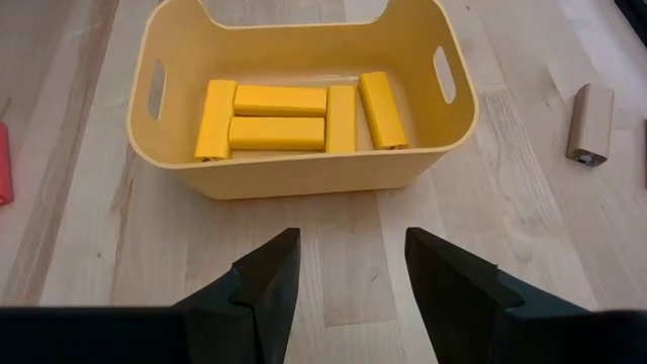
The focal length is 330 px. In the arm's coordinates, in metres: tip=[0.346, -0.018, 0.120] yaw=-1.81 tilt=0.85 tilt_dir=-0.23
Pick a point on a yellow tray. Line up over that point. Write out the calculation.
Yellow tray: pixel (288, 55)
Spot straight below the gripper: (343, 296)
Gap right in the image ≈ -0.043 m
Gap up in the image ≈ 0.189 m
Image right, in the arm's axes = (cos(yaw), sin(yaw)) = (cos(-1.81), sin(-1.81)) = (-0.237, -0.972)
Image up, in the arm's axes = (-sin(yaw), cos(yaw)) = (0.972, -0.237)
Move = gap right * image right + gap up * image up = -0.043 * (-0.237, -0.972) + 0.189 * (0.972, -0.237) = (0.194, -0.003) m
New position = tip + move = (0.346, -0.018) + (0.194, -0.003) = (0.540, -0.021) m
Length of the move = sqrt(0.194^2 + (-0.003)^2) = 0.194 m
Lined up before moving (within 0.02 m)? 0.194 >= 0.02, so no
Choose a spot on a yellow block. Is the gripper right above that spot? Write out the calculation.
Yellow block: pixel (387, 132)
Spot straight below the gripper: (343, 296)
Gap right in the image ≈ 0.037 m
Gap up in the image ≈ 0.118 m
Image right, in the arm's axes = (cos(yaw), sin(yaw)) = (cos(-1.81), sin(-1.81)) = (-0.237, -0.972)
Image up, in the arm's axes = (-sin(yaw), cos(yaw)) = (0.972, -0.237)
Move = gap right * image right + gap up * image up = 0.037 * (-0.237, -0.972) + 0.118 * (0.972, -0.237) = (0.106, -0.064) m
New position = tip + move = (0.346, -0.018) + (0.106, -0.064) = (0.452, -0.082) m
Length of the move = sqrt(0.106^2 + (-0.064)^2) = 0.124 m
Lined up (within 0.02 m)? 0.124 >= 0.02, so no
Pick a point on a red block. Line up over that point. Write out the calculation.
Red block: pixel (5, 163)
Spot straight below the gripper: (343, 296)
Gap right in the image ≈ -0.253 m
Gap up in the image ≈ 0.092 m
Image right, in the arm's axes = (cos(yaw), sin(yaw)) = (cos(-1.81), sin(-1.81)) = (-0.237, -0.972)
Image up, in the arm's axes = (-sin(yaw), cos(yaw)) = (0.972, -0.237)
Move = gap right * image right + gap up * image up = -0.253 * (-0.237, -0.972) + 0.092 * (0.972, -0.237) = (0.149, 0.224) m
New position = tip + move = (0.346, -0.018) + (0.149, 0.224) = (0.495, 0.206) m
Length of the move = sqrt(0.149^2 + 0.224^2) = 0.269 m
Lined up before moving (within 0.02 m)? 0.269 >= 0.02, so no
